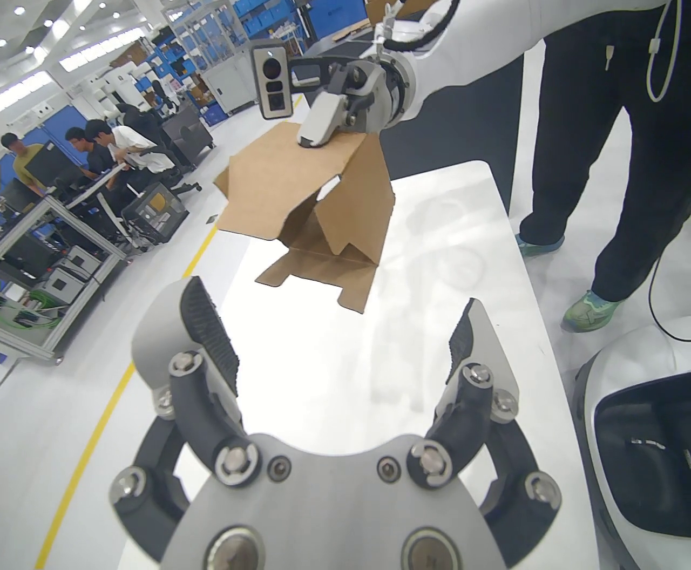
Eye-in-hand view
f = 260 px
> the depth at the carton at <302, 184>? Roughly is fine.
Close to 0.16 m.
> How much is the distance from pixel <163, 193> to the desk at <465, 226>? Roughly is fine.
Best guess: 3.08 m.
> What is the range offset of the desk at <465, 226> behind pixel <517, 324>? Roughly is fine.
Close to 0.12 m.
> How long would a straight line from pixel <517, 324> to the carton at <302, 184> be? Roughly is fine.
Around 0.33 m.
